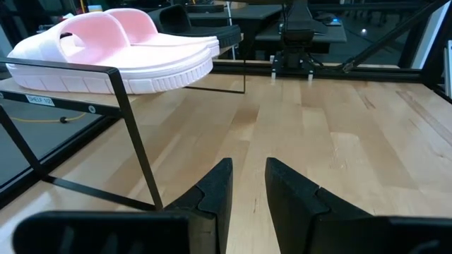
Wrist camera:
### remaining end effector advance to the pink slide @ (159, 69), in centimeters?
11.6 centimeters

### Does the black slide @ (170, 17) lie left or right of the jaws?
left

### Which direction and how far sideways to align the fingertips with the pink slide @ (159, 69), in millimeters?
left: 73 millimeters

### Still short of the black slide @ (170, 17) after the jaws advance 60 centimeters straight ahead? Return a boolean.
false

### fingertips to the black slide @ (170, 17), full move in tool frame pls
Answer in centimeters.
left: 11.4 centimeters, then up: 10.4 centimeters, then forward: 35.0 centimeters

